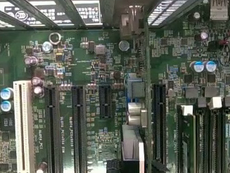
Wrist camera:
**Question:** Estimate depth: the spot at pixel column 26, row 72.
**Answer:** about 8.4 in

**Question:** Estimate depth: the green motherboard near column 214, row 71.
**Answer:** about 8.5 in

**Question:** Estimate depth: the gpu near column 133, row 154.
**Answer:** about 4.9 in

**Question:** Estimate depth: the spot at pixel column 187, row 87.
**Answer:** about 8.4 in

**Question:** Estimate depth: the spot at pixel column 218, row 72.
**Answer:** about 8.5 in

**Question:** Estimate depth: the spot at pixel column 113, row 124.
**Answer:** about 8.5 in

